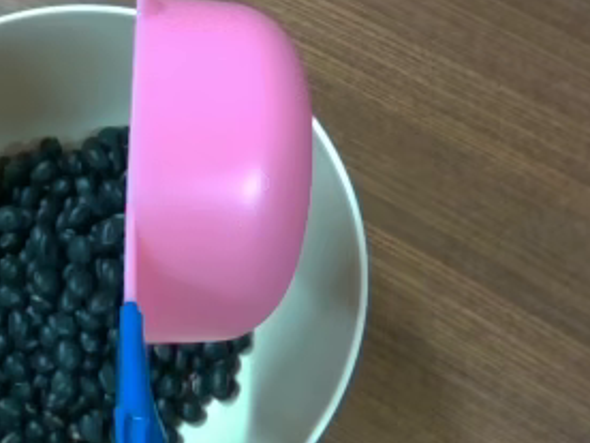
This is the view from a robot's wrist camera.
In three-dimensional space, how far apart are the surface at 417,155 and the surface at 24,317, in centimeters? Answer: 19.3 centimeters.
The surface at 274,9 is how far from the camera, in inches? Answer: 13.7 inches.
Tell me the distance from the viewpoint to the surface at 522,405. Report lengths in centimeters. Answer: 30.2 centimeters.
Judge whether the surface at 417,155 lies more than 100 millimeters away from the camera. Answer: Yes.
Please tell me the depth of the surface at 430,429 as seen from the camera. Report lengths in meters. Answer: 0.293 meters.
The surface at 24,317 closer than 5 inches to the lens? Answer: No.
